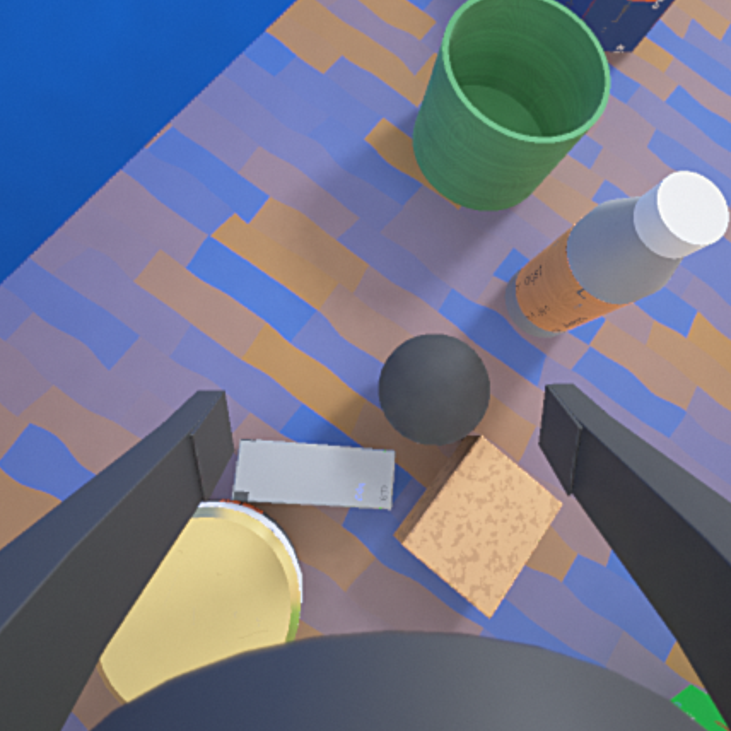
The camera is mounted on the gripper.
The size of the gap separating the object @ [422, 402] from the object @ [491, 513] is 0.007m.
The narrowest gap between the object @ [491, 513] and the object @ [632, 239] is 0.074m.
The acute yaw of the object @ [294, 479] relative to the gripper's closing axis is 5 degrees.
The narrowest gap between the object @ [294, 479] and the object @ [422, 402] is 0.008m.
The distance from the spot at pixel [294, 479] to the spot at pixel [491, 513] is 0.099m.
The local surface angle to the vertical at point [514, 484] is 90 degrees.
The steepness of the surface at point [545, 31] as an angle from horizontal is 90 degrees.
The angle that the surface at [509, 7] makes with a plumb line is 0 degrees.
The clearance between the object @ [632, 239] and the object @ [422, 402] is 0.047m.
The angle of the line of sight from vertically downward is 12 degrees.
